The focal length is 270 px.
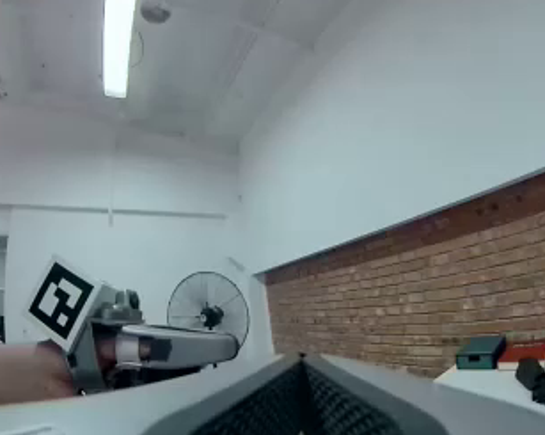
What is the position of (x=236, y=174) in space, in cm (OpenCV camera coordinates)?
(-45.1, -53.8, 337.5)

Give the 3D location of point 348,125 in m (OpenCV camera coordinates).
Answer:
(0.482, -0.599, 1.628)

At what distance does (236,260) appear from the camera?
303.5 cm

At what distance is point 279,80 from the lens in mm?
2489

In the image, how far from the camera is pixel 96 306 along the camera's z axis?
0.213 metres

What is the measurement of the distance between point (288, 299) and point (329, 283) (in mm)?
659

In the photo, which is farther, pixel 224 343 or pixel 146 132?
pixel 146 132

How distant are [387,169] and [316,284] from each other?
1143 millimetres

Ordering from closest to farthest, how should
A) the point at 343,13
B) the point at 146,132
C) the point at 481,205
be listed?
the point at 481,205 → the point at 343,13 → the point at 146,132

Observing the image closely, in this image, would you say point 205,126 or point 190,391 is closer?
point 190,391

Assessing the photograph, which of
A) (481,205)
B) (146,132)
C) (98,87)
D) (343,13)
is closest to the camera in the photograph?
(481,205)

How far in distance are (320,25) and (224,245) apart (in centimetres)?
237.5

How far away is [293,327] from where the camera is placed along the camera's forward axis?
2390 millimetres

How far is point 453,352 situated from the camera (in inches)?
41.09

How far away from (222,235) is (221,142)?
1220 millimetres

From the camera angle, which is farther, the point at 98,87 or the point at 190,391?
the point at 98,87

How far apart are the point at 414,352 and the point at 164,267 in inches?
94.04

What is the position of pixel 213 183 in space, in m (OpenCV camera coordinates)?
(-0.707, -0.406, 3.211)

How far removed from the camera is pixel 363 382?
7.9 cm

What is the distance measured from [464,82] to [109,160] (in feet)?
10.514

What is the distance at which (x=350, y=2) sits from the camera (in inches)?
64.09

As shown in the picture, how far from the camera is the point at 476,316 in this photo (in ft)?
3.179

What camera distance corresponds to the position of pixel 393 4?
4.210 ft
